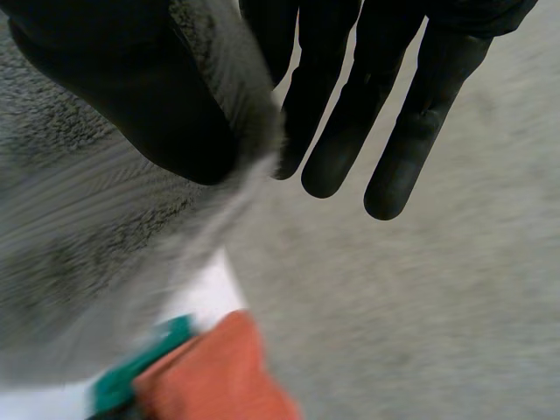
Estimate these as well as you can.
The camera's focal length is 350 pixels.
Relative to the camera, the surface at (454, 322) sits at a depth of 64.0 centimetres.
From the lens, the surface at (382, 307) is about 67.1 centimetres away.
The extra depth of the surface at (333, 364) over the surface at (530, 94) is 15.1 centimetres.
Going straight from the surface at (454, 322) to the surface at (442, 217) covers 20.0 centimetres.
